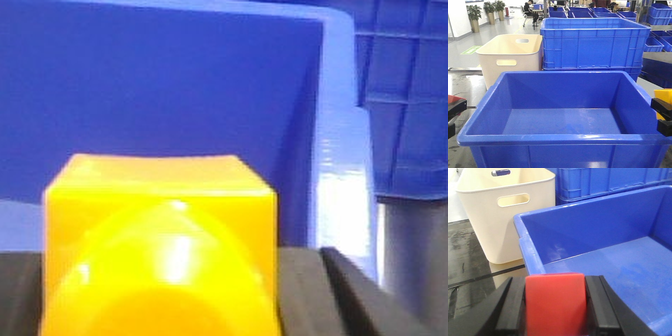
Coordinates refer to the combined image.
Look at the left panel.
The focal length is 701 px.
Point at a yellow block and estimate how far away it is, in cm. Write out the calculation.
Location: (158, 285)
Opposite edges: (42, 316), (278, 316)
Apparent size = 278 - 42 = 236 px
Physical size ≈ 2.8 cm
Depth = focal length * physical size / apparent size = 701 * 2.8 / 236 = 8.3 cm
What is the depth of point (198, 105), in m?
0.46
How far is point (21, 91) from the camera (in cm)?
48.3
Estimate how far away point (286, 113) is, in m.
0.44
